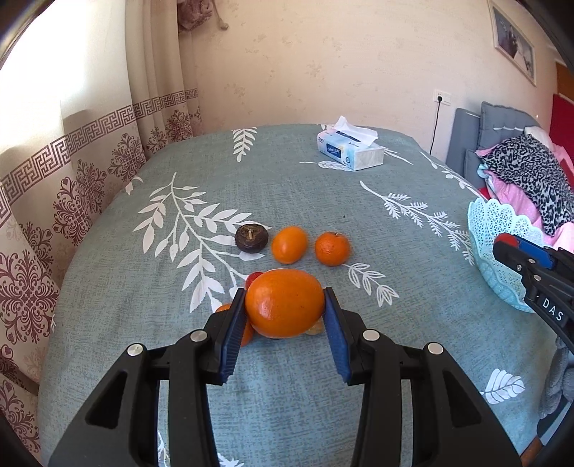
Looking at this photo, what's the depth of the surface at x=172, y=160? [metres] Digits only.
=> 0.46
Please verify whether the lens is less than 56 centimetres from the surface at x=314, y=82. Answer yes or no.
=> No
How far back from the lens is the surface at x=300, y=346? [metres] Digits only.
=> 0.17
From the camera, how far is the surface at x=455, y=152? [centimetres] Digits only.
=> 117
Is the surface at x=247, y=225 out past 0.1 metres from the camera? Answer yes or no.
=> Yes
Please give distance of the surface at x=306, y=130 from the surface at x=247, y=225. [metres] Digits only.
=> 0.40
